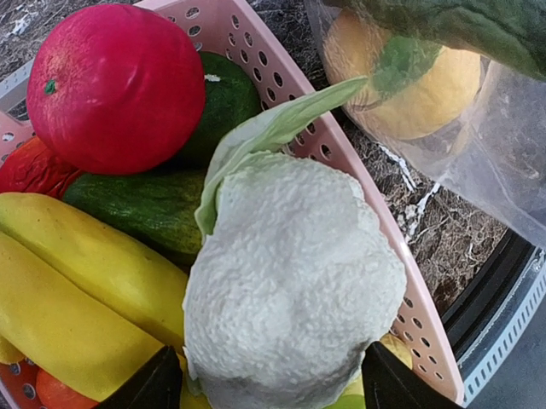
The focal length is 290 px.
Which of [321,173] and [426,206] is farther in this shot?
[426,206]

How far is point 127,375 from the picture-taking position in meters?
0.080

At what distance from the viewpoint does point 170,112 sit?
0.099 m

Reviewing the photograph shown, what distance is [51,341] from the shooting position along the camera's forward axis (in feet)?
0.228

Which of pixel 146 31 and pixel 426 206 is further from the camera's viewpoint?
pixel 426 206

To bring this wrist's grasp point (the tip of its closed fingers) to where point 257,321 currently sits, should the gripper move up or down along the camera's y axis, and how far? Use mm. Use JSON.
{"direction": "up", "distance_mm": 24}

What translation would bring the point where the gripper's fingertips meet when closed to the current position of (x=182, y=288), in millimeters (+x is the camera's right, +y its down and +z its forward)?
(-38, -19, 25)

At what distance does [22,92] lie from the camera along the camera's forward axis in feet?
0.352

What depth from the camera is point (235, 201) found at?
8.9 centimetres

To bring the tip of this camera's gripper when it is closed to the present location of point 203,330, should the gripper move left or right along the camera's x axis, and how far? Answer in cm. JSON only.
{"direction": "left", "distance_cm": 2.0}

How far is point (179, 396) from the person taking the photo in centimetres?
7.5

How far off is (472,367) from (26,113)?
0.416 metres

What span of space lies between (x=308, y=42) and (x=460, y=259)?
237 mm

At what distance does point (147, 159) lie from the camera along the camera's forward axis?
0.348 ft

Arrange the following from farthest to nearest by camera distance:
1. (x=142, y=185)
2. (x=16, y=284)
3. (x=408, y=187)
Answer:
(x=408, y=187) > (x=142, y=185) > (x=16, y=284)

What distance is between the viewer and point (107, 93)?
0.079 metres

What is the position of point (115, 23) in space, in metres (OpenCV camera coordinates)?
(-0.051, -0.062, 0.078)

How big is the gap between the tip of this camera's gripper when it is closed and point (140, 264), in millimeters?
63

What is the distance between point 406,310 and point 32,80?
0.206 meters

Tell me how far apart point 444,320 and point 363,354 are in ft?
0.653

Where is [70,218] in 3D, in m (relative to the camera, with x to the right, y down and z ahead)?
(-0.079, 0.005, 0.100)

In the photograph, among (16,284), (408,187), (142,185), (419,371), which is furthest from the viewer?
(408,187)

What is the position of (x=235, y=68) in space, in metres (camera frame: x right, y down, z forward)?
(-0.017, -0.078, 0.153)

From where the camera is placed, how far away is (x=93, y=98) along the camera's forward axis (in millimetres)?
78

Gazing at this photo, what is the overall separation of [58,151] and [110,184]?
3.9 cm

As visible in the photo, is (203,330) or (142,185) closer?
(203,330)
